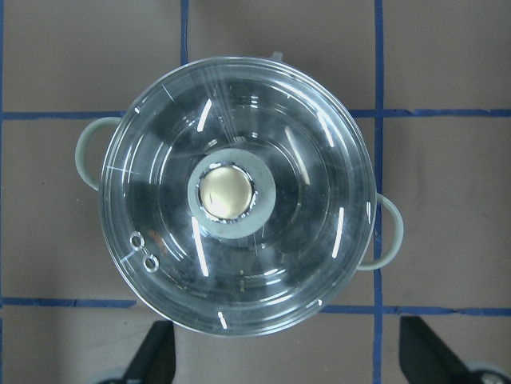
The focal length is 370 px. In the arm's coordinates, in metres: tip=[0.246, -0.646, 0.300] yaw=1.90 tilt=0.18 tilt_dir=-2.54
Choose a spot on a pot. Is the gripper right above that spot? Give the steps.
Pot: at (235, 186)
Going straight down, the gripper lands at: (280, 254)
Gap right in the image ~ -0.031 m
Gap up in the image ~ 0.069 m
Image right, in the arm's axes = (cos(yaw), sin(yaw)) = (cos(1.90), sin(1.90)) = (-0.323, 0.946)
Image up, in the arm's axes = (-sin(yaw), cos(yaw)) = (-0.946, -0.323)
Move = gap right * image right + gap up * image up = -0.031 * (-0.323, 0.946) + 0.069 * (-0.946, -0.323) = (-0.055, -0.052) m
New position = tip + move = (0.246, -0.646) + (-0.055, -0.052) = (0.191, -0.698) m
Distance to move = sqrt((-0.055)**2 + (-0.052)**2) = 0.076 m
Lined up (within 0.02 m)? 0.076 >= 0.02, so no
